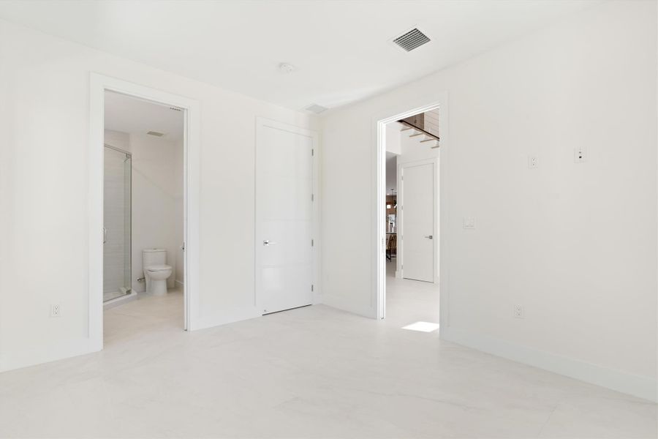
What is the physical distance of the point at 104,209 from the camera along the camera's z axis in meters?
5.02

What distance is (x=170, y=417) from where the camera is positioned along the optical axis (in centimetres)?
199

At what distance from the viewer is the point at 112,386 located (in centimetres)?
236

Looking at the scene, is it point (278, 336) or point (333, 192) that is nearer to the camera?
point (278, 336)

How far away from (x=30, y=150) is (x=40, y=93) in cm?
48

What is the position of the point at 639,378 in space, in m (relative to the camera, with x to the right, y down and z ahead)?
(2.05, 1.05, 2.25)

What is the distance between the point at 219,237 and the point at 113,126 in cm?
297

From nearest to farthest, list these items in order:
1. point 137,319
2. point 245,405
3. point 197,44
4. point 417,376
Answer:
point 245,405 → point 417,376 → point 197,44 → point 137,319

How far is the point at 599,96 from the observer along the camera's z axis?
244 cm

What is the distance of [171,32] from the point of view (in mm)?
2789

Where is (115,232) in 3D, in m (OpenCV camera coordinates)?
(-3.26, 0.20, 5.20)

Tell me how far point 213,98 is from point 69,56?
4.26 feet

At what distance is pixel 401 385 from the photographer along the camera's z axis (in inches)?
93.7

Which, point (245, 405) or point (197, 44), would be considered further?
point (197, 44)

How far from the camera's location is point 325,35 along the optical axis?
9.26 ft

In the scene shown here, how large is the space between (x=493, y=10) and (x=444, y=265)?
2.17 m

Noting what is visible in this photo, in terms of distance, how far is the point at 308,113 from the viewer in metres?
4.77

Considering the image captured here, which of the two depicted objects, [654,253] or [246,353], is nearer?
[654,253]

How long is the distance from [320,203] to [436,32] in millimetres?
2684

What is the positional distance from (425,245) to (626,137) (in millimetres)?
4428

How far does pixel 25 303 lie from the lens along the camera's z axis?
2.73m

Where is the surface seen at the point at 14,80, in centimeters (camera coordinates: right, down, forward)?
(-249, -110, 270)

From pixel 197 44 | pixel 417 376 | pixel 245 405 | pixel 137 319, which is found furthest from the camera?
pixel 137 319
